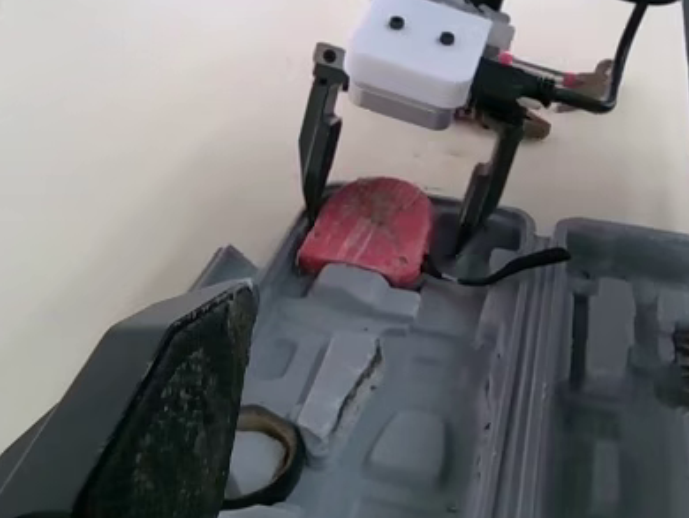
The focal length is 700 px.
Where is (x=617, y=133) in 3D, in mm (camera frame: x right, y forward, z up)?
(179, 436, 82)

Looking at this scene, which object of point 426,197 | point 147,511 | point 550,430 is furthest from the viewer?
point 426,197

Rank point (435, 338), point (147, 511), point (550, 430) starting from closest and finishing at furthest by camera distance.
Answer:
point (147, 511) → point (550, 430) → point (435, 338)

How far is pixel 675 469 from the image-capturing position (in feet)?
0.778

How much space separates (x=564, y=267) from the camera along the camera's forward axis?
0.993 feet

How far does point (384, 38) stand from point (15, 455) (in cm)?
21.9

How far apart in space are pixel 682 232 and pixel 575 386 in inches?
5.53

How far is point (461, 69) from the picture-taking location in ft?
0.828

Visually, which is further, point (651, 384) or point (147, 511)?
point (651, 384)

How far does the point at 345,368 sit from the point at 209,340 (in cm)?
19.1

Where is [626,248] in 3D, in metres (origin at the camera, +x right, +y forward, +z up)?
(0.137, 0.324, 0.005)

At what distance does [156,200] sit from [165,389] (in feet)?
1.083

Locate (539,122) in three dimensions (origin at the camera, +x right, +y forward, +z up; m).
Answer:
(0.127, 0.436, 0.088)

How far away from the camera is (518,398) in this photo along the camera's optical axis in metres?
0.249

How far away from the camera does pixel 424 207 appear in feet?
1.131

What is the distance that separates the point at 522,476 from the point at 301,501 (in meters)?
0.073

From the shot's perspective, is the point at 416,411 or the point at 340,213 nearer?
the point at 416,411

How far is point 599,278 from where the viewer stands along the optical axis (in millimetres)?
309

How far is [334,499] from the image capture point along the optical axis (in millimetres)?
236

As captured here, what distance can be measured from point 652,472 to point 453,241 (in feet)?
0.464

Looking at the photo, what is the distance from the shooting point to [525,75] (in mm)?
270

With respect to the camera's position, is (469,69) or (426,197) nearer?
(469,69)

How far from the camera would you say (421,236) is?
33.0 centimetres
